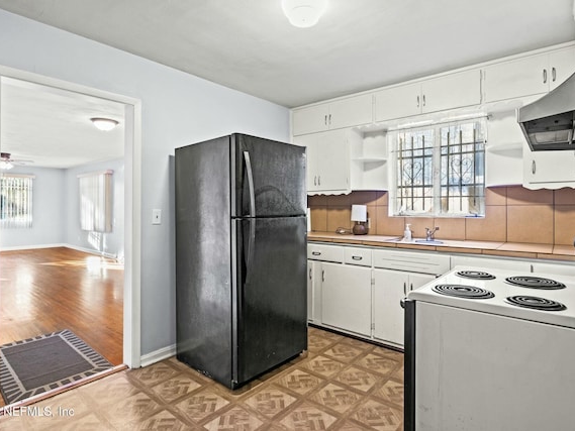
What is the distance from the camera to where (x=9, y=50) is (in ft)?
6.75

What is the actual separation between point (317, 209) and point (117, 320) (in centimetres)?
256

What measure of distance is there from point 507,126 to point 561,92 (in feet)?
7.20

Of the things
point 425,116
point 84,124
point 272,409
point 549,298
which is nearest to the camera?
point 549,298

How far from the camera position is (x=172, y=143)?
115 inches

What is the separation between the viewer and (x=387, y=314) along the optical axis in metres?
2.98

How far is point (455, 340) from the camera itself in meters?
1.35

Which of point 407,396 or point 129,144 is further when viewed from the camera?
point 129,144

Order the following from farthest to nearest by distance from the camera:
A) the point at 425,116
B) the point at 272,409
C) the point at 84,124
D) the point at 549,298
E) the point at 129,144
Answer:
1. the point at 84,124
2. the point at 425,116
3. the point at 129,144
4. the point at 272,409
5. the point at 549,298

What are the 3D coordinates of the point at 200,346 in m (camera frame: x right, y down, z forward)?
(-0.64, 0.97, 2.57)

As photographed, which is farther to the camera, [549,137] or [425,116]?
[425,116]

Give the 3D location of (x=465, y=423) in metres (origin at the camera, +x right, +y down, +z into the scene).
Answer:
(0.68, 0.79, 1.33)

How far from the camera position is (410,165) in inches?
140

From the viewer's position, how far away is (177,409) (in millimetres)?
2112

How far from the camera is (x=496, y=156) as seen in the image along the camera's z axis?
2.98 m

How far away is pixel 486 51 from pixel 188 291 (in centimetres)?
292

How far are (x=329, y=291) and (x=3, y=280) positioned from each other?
18.3 feet

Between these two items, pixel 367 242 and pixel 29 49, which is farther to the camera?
pixel 367 242

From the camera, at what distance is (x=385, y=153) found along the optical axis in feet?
12.0

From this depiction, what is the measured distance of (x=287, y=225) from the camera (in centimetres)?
266

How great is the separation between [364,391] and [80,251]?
9.20 metres

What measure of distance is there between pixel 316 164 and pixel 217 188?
5.63ft

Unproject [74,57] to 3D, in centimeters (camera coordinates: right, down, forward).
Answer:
(-144, -107, 233)
